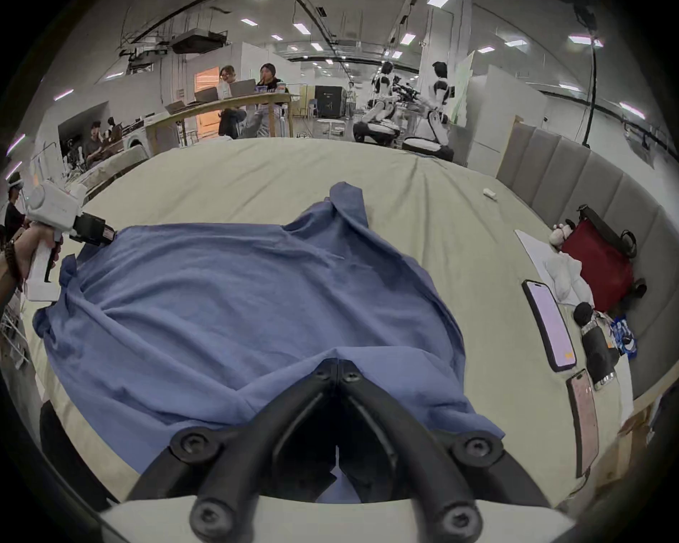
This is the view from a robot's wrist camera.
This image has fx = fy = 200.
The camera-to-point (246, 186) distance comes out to 38cm.
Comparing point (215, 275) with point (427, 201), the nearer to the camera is point (215, 275).
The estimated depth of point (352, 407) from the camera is 7cm.
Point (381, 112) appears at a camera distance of 271cm.
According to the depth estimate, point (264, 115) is 193cm from the camera.
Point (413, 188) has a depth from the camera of 44cm.
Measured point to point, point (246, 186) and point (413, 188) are 38cm apart.
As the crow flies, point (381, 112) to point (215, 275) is 376cm.
